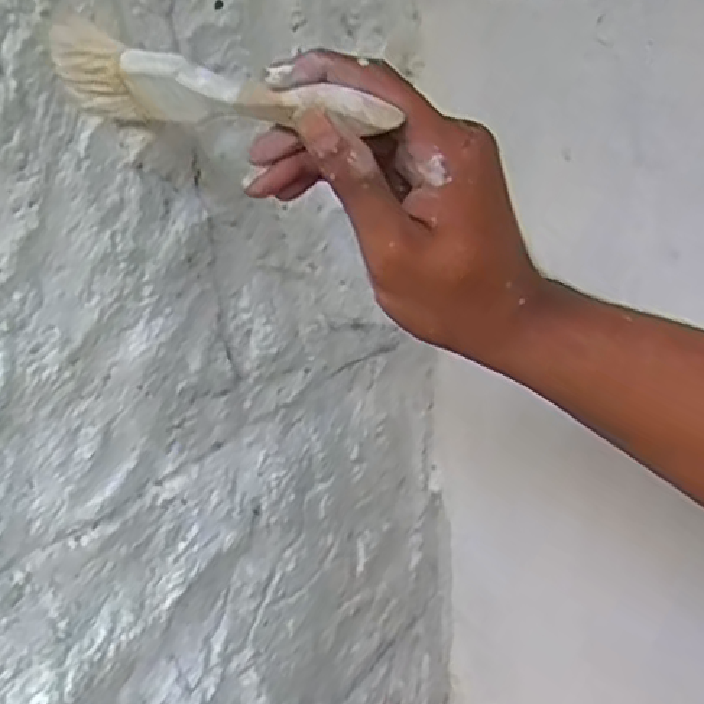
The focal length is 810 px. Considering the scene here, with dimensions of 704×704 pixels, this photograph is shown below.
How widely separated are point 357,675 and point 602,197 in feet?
1.479

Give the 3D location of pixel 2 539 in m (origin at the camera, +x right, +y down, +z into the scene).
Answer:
(-0.176, 0.095, 0.411)

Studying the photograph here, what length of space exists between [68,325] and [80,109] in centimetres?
10.6

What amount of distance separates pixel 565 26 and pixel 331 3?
0.147 m

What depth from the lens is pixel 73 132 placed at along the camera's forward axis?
15.21 inches

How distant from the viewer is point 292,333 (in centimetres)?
53.7

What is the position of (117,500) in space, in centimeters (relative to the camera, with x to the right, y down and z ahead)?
(-13.2, 8.4, 46.0)

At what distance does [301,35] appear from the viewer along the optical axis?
487 mm

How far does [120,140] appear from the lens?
407 mm

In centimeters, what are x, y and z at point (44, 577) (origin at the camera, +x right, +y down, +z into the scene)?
(-16.6, 12.2, 44.0)

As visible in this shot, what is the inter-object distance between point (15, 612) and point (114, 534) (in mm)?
64

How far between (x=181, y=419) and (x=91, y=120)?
7.03 inches

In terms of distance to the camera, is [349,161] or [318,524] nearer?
[349,161]

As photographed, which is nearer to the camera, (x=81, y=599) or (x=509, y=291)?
(x=509, y=291)

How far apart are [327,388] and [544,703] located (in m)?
0.416

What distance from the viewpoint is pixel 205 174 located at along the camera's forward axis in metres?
0.458

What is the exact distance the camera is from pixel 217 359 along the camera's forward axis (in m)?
0.493

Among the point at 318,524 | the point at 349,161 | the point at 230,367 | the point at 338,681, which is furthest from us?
the point at 338,681

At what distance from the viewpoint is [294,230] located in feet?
1.712

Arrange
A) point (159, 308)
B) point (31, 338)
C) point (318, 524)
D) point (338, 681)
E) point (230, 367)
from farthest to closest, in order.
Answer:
point (338, 681), point (318, 524), point (230, 367), point (159, 308), point (31, 338)

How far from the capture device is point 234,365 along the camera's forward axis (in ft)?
1.663

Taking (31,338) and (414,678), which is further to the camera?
(414,678)

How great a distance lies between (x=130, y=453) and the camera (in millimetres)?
458
